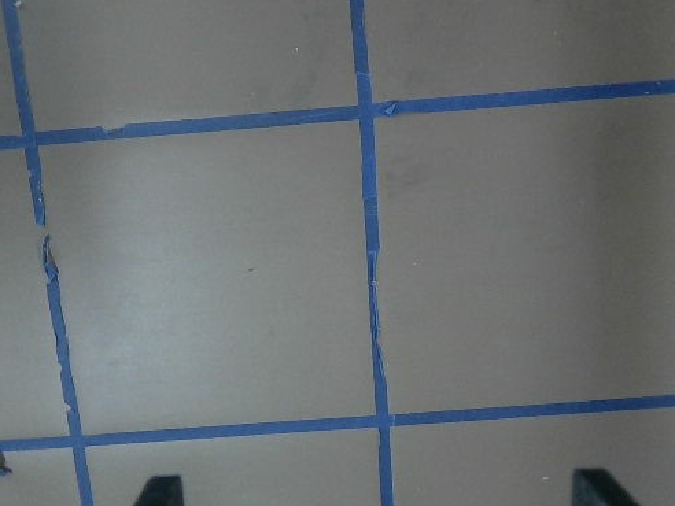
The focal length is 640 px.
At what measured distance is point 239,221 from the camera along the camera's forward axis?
0.477 meters

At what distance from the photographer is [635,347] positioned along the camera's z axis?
498 mm

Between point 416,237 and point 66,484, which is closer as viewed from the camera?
point 416,237

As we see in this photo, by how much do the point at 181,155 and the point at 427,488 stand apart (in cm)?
32.8

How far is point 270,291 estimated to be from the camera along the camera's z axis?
19.20 inches

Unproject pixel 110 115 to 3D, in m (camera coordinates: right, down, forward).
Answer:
(-0.165, -0.100, 0.461)

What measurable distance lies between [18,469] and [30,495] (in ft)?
0.082

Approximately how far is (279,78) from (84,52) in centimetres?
14.0

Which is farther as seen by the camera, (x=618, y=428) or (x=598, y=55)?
(x=618, y=428)

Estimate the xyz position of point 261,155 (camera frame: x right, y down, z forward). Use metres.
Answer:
(-0.056, -0.071, 0.467)

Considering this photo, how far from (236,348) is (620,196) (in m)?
0.311

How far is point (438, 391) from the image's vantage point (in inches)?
19.86

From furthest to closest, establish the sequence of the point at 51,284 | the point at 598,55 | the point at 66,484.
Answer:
the point at 66,484 → the point at 51,284 → the point at 598,55

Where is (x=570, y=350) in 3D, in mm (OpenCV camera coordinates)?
(180, 76, 498)

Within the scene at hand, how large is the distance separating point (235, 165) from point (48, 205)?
14.4cm

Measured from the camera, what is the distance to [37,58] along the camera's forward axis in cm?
45.3

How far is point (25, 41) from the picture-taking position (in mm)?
450

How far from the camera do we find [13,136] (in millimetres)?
464

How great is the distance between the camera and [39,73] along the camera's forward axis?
17.91 inches

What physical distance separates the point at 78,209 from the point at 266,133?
0.500 feet

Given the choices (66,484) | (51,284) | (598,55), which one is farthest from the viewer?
(66,484)

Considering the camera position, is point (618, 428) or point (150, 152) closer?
point (150, 152)

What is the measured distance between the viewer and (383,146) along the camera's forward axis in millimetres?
466
